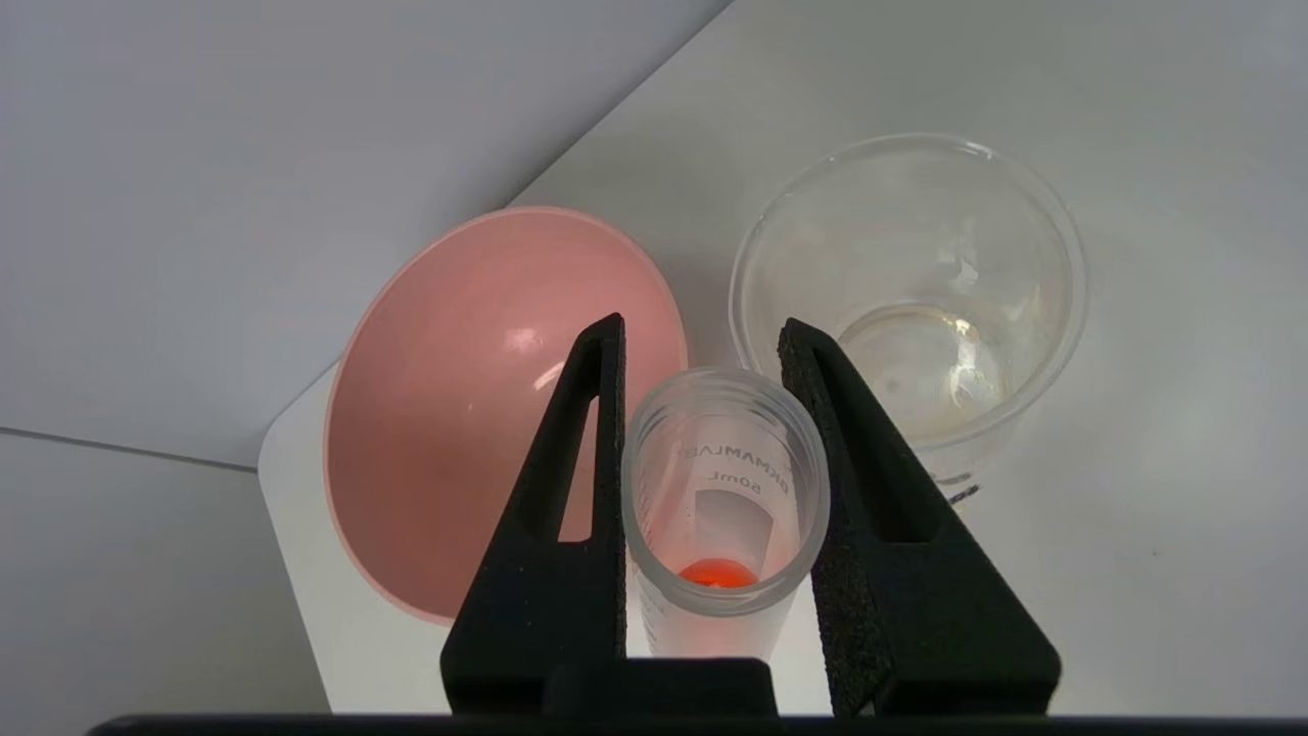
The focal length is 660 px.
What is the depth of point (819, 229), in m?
0.192
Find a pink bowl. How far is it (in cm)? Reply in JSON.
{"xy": [474, 320], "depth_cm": 28.5}
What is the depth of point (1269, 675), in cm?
19.1
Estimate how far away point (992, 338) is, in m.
0.246
